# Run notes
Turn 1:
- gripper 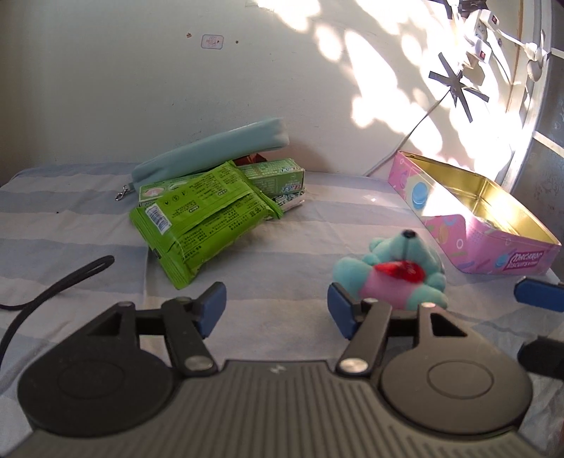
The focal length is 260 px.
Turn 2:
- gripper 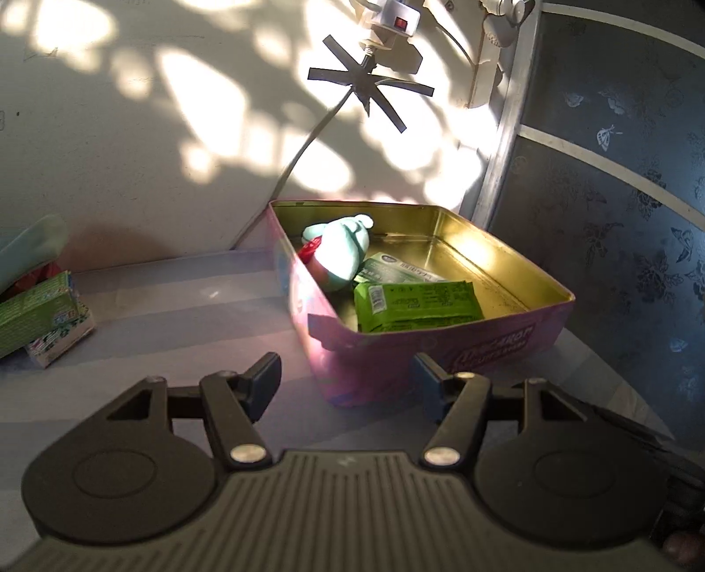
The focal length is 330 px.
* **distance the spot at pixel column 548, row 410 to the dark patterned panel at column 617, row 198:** 51.3 centimeters
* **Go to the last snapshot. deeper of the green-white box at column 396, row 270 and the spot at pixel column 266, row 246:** the spot at pixel column 266, row 246
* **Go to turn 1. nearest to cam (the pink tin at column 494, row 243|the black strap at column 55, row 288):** the black strap
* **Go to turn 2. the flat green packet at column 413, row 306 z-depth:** 29.6 centimeters
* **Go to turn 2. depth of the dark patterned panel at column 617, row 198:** 37.7 centimeters
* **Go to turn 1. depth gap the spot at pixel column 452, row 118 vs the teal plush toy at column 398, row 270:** 28.7 centimeters
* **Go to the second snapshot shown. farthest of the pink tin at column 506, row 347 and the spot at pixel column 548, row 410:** the pink tin at column 506, row 347
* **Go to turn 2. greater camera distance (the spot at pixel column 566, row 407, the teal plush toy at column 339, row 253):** the teal plush toy at column 339, row 253
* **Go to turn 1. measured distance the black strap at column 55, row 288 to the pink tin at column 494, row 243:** 48.3 centimeters
